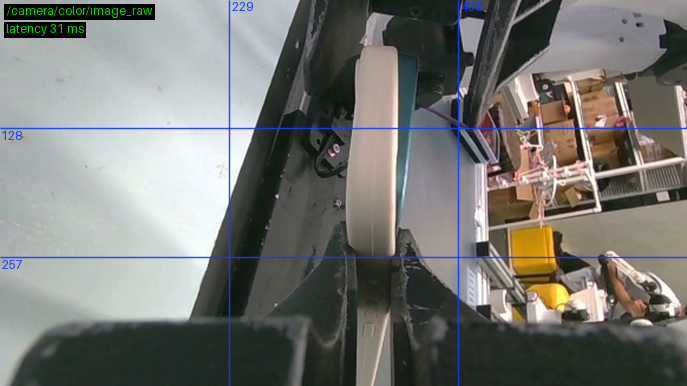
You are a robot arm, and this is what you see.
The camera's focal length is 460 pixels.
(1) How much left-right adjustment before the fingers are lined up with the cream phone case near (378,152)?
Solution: right 0.1 centimeters
